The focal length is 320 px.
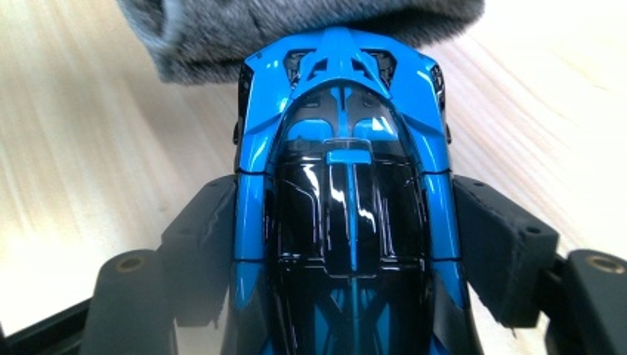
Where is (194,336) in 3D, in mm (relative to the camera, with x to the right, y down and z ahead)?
(-52, 69, 139)

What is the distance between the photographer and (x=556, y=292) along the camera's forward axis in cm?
6.1

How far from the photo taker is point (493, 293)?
7.2 centimetres

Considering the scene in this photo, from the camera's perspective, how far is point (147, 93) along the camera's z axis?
203 mm

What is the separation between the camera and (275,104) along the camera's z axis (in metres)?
0.09

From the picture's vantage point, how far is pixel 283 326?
0.248 feet

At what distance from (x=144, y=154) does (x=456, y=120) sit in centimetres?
18.3

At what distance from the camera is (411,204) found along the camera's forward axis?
7.9cm

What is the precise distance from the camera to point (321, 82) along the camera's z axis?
0.294 ft

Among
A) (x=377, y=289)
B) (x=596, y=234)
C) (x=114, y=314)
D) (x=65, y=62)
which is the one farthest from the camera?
(x=65, y=62)

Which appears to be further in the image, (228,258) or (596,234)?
(596,234)

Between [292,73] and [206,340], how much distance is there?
0.12m

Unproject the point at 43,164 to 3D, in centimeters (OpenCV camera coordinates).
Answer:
(-15.5, -0.7, 18.4)

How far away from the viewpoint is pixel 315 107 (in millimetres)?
88

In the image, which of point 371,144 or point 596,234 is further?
point 596,234

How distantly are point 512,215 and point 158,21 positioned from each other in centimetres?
12.4

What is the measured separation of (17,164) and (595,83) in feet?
1.14

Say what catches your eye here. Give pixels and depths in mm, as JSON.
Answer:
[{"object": "glossy blue-and-black toy car", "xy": [343, 178], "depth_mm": 78}]
